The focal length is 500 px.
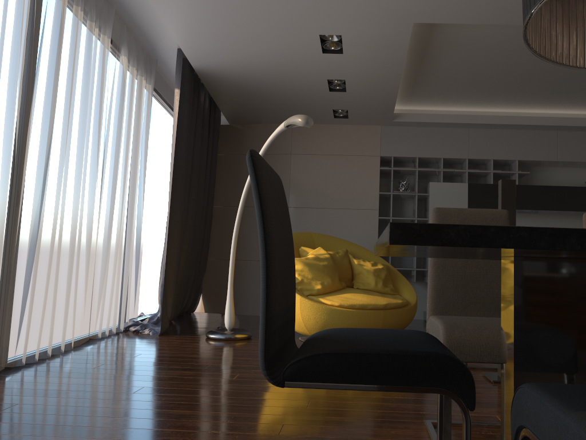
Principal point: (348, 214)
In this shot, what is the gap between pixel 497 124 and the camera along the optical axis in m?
6.30

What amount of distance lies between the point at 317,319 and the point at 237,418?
1.82 metres

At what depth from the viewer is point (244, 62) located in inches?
182

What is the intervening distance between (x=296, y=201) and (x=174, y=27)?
2902mm

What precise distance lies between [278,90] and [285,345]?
4.37m

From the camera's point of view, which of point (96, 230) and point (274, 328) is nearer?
point (274, 328)

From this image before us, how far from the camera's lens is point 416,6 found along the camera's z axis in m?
3.53

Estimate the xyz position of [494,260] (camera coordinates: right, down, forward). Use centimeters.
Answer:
(65, 20, 225)

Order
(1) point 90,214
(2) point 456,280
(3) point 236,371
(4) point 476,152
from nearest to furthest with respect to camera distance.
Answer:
(2) point 456,280
(3) point 236,371
(1) point 90,214
(4) point 476,152

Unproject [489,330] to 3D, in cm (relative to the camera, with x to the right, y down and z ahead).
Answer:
(50, 41, 178)

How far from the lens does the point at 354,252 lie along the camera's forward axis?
5.25 meters

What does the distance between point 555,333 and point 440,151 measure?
5.36m

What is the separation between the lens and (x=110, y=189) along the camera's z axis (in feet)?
13.7

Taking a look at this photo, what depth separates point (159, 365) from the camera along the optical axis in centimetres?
324

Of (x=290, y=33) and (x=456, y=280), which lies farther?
(x=290, y=33)

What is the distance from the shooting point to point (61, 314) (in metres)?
3.46

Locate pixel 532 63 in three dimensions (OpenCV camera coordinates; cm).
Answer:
(179, -147, 489)

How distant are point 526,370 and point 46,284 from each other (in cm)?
306

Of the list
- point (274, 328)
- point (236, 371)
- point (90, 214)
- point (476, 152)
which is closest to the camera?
point (274, 328)

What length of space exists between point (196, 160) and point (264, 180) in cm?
458

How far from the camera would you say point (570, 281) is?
132cm

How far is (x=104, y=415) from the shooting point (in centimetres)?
217

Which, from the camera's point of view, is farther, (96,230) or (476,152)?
(476,152)
